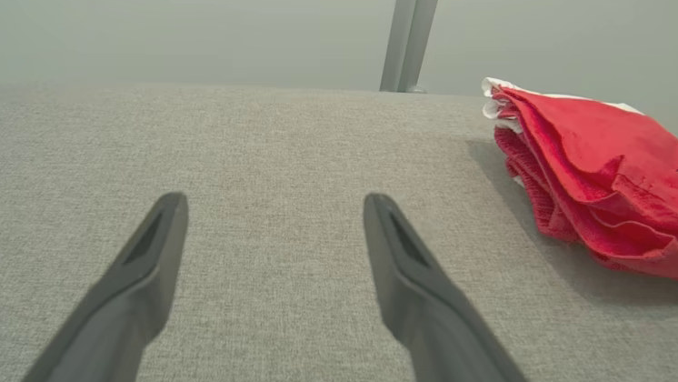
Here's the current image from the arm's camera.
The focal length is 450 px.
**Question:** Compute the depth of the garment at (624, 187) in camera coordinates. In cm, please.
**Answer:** I'd estimate 23.9 cm.

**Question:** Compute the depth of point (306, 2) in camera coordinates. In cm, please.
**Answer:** I'd estimate 68.7 cm.

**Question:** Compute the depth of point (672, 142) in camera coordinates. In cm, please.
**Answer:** I'd estimate 30.4 cm.

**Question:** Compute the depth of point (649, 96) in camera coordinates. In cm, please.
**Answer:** I'd estimate 86.7 cm.

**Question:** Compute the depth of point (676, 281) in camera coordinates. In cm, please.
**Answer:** I'd estimate 27.4 cm.

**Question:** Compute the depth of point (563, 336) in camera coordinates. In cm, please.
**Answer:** I'd estimate 23.3 cm.

